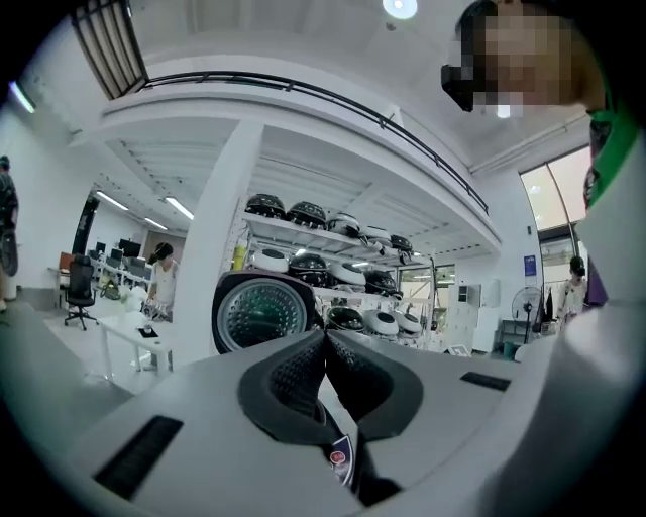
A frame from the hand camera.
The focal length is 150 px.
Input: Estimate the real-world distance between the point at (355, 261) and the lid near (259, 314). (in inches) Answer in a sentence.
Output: The 3D distance between the point at (355, 261) and the lid near (259, 314) comes to 65.1 in.
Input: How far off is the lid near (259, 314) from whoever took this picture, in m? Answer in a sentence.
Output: Seen from the camera, the lid near (259, 314) lies at a depth of 0.373 m.
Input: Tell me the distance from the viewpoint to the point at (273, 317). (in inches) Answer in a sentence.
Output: Seen from the camera, the point at (273, 317) lies at a depth of 15.3 in.
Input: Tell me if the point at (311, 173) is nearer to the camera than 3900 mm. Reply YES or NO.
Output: YES
